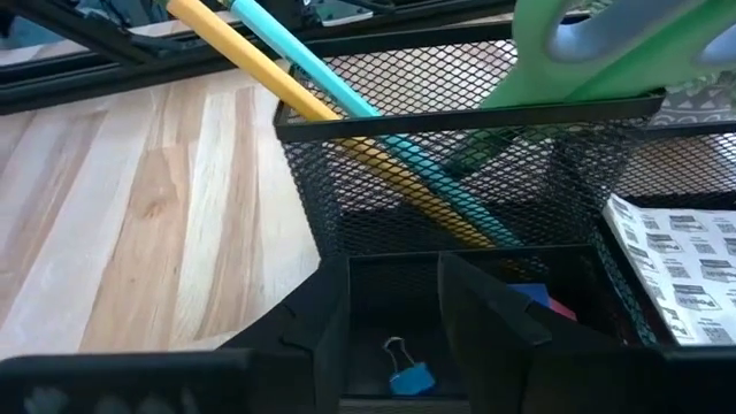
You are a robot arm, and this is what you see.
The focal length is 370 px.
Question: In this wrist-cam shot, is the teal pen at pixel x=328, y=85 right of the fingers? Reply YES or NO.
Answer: NO

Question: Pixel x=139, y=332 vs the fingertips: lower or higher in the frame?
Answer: lower

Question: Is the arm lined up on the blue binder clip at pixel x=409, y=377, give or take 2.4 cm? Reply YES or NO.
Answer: NO

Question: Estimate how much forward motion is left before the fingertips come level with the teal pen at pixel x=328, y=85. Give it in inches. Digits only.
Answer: 0.9

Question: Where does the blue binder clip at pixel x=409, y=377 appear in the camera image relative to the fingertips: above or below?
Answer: below

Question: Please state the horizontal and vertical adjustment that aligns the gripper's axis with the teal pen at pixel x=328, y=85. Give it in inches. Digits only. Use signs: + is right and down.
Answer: -0.9, -2.0

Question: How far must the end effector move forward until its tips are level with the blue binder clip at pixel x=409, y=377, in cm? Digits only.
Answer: 1.3

